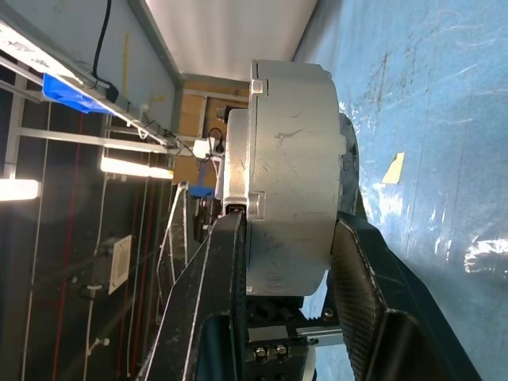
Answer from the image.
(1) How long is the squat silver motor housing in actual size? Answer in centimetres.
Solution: 7.8
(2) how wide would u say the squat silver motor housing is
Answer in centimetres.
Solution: 3.6
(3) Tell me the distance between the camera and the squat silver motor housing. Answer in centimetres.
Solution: 8.9
